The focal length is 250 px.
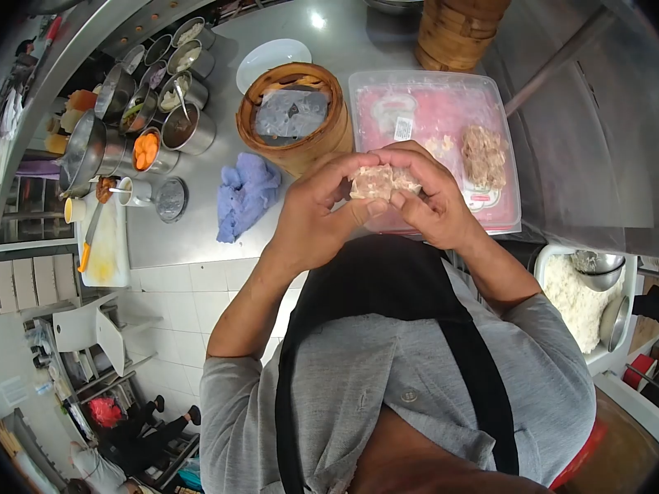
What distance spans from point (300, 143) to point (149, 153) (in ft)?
1.522

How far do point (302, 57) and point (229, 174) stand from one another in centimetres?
32.1

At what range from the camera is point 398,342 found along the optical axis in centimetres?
20.4

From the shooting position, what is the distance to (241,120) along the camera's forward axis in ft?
0.969

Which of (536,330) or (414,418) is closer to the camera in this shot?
(414,418)

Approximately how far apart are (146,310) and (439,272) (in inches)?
81.37

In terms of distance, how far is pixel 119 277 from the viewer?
0.583m

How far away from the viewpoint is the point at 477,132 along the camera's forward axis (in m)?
0.359

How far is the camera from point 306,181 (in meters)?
0.217

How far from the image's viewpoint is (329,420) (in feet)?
0.492

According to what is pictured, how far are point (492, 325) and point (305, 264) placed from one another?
19.9 cm

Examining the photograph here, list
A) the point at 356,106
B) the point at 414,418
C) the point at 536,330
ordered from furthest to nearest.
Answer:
the point at 356,106, the point at 536,330, the point at 414,418

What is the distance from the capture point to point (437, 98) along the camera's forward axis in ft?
1.335

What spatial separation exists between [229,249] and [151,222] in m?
0.278

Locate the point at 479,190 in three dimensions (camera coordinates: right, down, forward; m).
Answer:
(0.279, -0.106, 0.405)

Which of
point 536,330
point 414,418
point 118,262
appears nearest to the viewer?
point 414,418

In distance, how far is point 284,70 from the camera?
0.936ft

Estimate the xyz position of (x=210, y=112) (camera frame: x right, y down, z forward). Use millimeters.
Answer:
(-309, -350, 539)

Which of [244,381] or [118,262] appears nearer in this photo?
[244,381]

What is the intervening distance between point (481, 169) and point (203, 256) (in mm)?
611

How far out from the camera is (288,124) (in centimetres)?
30.6

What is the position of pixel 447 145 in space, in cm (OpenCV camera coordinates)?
(21.7, -18.8, 40.4)

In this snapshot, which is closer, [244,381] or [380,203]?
[380,203]
